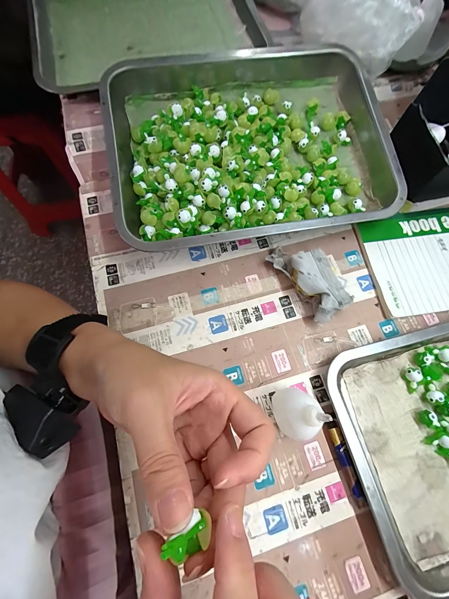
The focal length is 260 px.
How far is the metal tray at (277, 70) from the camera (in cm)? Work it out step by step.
Endpoints: (108, 168), (388, 127)
Real size ≈ 38.7 cm
Size in the image = sqrt((388 - 108)^2 + (168 - 127)^2) = 283 px
Distance = focal length * real size / size in the image = 260 * 38.7 / 283 = 35.6 cm
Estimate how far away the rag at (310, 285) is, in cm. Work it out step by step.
Endpoints: (276, 248), (332, 318)
Real size ≈ 10.4 cm
Size in the image = sqrt((332 - 276)^2 + (318 - 248)^2) = 90 px
Distance = focal length * real size / size in the image = 260 * 10.4 / 90 = 30.0 cm
